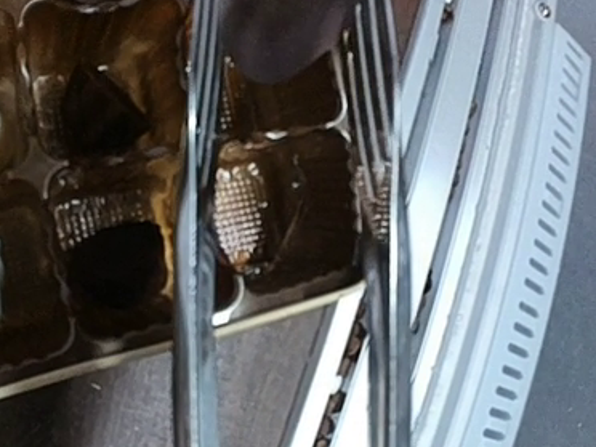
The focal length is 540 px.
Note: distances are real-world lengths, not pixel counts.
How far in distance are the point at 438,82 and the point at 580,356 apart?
0.568 feet

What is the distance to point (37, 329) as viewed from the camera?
5.08 inches

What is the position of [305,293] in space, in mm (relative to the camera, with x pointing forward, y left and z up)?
(144, -2, -19)

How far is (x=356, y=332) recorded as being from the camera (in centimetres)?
21.1

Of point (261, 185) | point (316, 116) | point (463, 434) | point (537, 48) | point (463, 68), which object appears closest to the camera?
point (316, 116)

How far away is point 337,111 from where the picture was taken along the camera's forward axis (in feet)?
0.500

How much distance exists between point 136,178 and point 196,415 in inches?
4.35

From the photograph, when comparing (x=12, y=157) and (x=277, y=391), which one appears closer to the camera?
(x=12, y=157)

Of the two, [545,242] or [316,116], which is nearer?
[316,116]

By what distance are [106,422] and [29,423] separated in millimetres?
26

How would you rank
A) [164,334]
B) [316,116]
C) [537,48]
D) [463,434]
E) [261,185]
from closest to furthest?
[164,334] → [316,116] → [261,185] → [463,434] → [537,48]

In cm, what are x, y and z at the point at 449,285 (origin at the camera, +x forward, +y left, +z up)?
(23.3, -6.8, -2.7)

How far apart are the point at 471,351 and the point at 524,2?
19.7cm

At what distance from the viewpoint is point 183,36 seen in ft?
0.456

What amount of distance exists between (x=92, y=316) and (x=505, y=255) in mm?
196

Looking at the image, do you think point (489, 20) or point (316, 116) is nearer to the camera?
point (316, 116)

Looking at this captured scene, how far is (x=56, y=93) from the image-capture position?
0.151 m

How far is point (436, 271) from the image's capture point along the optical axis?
0.231 m

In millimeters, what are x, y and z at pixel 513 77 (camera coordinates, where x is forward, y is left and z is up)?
(265, -113, 79)

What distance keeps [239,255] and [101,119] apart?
6.8 cm

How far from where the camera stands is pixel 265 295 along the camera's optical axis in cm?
13.8

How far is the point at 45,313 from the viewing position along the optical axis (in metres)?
0.139

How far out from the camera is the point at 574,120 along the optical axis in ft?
0.943
